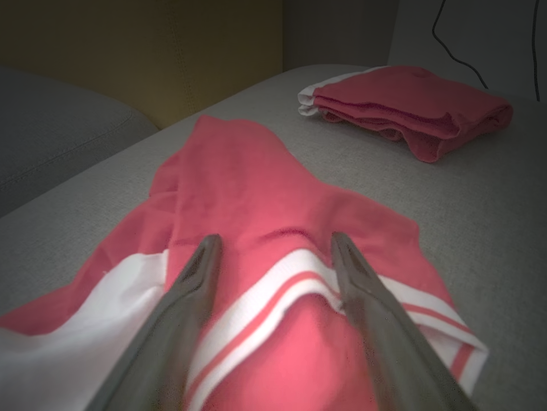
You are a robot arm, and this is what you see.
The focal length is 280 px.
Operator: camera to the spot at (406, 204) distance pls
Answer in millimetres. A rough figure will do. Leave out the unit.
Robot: 211
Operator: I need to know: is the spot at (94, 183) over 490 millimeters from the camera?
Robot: no
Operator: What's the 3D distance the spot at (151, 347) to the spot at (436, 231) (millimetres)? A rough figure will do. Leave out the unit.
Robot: 192
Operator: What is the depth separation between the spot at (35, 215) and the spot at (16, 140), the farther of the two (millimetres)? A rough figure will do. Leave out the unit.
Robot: 159
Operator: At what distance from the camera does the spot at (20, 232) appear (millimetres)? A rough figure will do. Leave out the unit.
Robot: 209
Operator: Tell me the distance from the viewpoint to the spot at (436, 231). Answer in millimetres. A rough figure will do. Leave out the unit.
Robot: 191
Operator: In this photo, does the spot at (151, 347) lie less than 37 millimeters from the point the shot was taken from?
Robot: no
